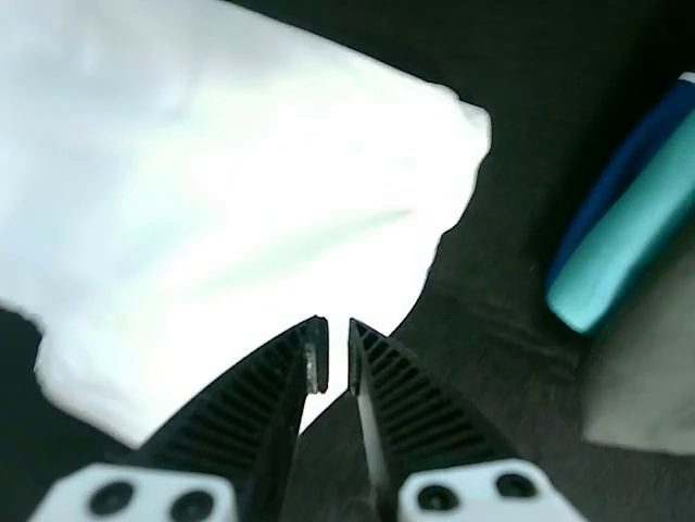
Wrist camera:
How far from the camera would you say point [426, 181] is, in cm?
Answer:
About 21.6 cm.
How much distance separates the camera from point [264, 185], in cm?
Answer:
I'd say 21.2 cm.
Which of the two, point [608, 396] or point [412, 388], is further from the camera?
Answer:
Point [608, 396] is further.
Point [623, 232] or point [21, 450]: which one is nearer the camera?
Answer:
Point [623, 232] is closer.
